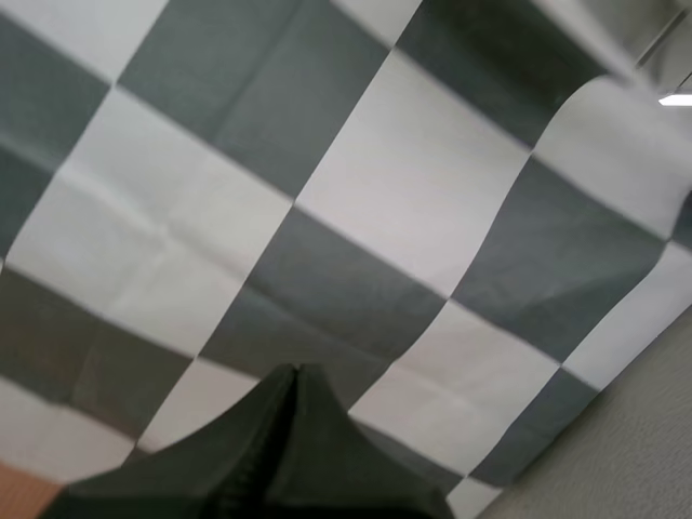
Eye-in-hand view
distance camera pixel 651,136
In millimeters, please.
375 mm
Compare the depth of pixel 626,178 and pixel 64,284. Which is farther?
pixel 626,178
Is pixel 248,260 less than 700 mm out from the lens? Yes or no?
yes
